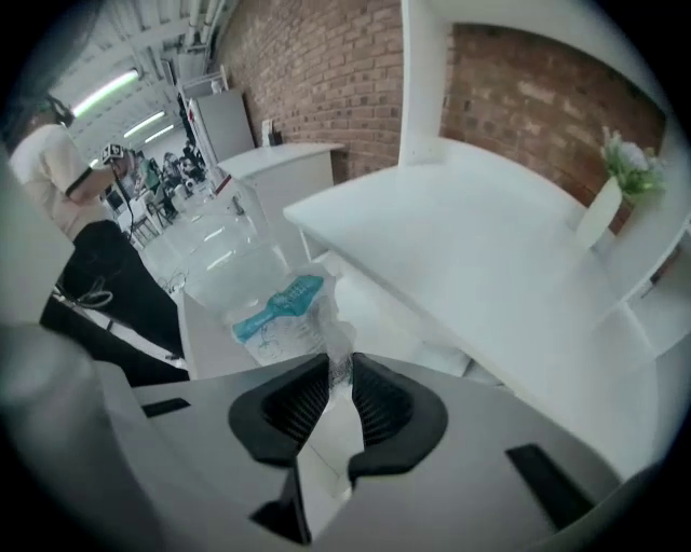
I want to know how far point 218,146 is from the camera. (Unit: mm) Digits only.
1282

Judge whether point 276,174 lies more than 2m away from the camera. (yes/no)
no

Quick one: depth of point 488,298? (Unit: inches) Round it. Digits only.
6

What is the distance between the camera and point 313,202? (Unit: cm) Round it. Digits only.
27

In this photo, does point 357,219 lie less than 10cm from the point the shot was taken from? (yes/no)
no

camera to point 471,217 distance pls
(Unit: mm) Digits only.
236

